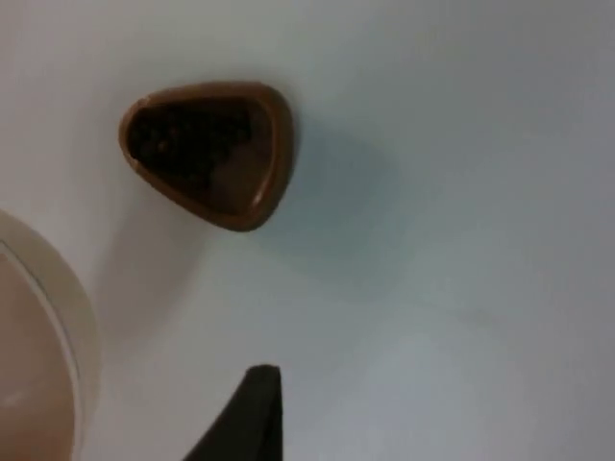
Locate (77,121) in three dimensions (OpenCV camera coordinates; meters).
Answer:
(-0.132, -0.073, 0.342)

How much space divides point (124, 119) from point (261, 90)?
0.076 m

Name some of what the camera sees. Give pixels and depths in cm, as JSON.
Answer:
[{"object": "cup", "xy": [207, 155], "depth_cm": 31.6}]

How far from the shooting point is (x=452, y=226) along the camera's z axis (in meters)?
0.306

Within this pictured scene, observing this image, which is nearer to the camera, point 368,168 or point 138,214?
point 368,168

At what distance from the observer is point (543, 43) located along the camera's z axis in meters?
0.294

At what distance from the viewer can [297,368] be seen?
326 millimetres

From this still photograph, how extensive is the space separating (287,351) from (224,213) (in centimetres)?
8.4

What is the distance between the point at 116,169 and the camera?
339 millimetres

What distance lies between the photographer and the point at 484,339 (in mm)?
306

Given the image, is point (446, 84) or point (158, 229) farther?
point (158, 229)

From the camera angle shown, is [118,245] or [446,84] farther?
[118,245]

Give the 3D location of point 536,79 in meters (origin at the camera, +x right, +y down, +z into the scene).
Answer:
(0.115, -0.084, 0.295)

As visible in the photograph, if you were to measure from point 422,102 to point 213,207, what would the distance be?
122mm

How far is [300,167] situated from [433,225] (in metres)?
0.078

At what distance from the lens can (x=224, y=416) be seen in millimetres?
96

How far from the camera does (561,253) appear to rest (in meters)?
0.297

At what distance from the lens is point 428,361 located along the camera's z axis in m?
0.312
